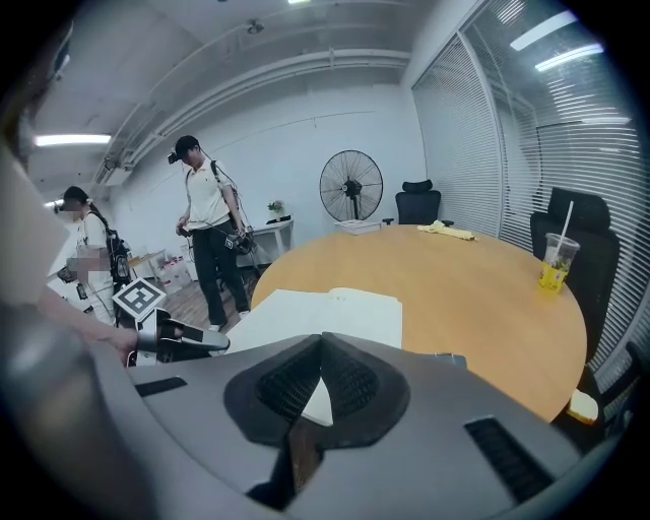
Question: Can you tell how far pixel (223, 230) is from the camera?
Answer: 1.06 m

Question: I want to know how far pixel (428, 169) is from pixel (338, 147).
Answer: 1.17 m

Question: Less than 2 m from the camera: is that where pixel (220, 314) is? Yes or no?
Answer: yes

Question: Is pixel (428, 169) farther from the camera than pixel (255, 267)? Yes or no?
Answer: no

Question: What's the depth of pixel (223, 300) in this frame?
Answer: 1.71 m

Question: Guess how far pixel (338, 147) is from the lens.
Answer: 1.78 m

